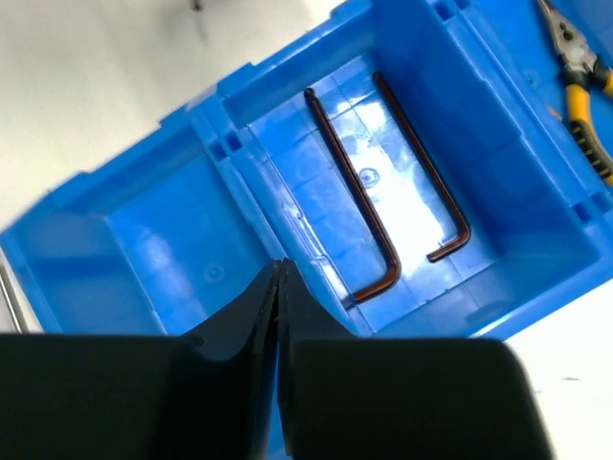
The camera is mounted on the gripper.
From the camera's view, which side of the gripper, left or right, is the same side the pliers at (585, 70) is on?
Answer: Right
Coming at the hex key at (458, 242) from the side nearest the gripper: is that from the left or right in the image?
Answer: Left
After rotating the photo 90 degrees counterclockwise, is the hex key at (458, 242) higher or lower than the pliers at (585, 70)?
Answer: Lower
